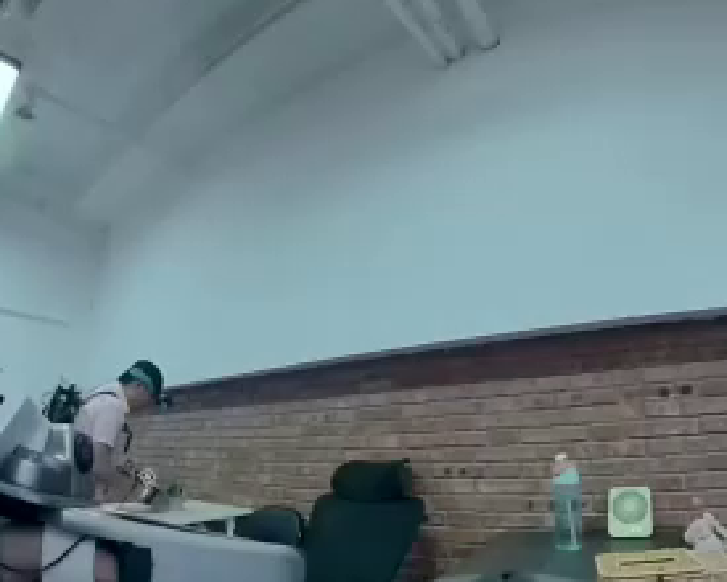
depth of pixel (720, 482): 75.9 centimetres
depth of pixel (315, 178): 213.2 centimetres
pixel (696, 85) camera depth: 109.1 centimetres
